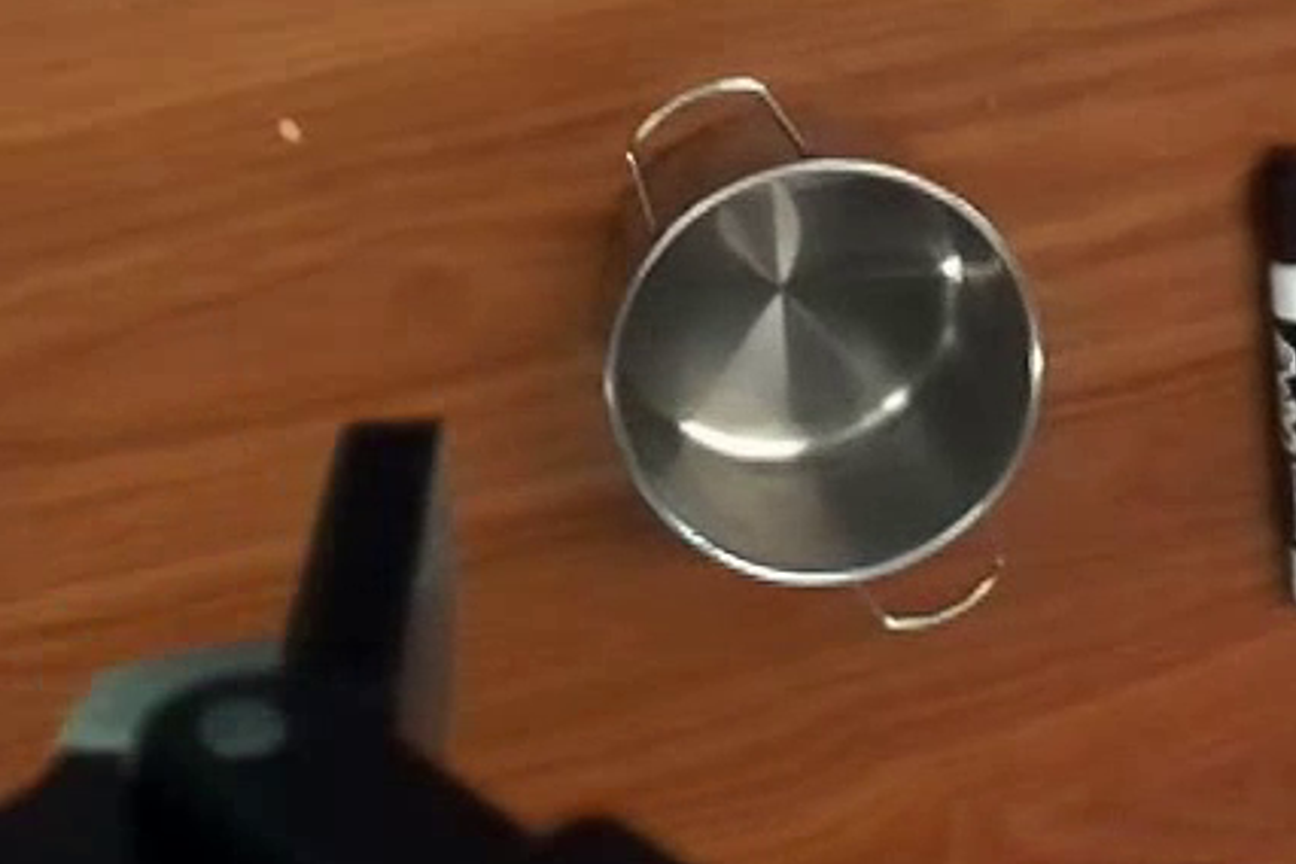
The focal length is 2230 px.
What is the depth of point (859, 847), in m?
0.62
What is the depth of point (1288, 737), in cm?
62.1
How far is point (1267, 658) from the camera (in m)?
0.61
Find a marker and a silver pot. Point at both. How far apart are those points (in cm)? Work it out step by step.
Marker: at (1291, 177), depth ≈ 56.6 cm
Silver pot: at (832, 330), depth ≈ 55.7 cm
Difference in the image plane ≈ 12.3 cm
Depth difference = 56.6 − 55.7 = 0.9 cm
Straight-line distance = √(difference in the image plane² + depth difference²) = √(12.3² + 0.9²) = 12.3 cm
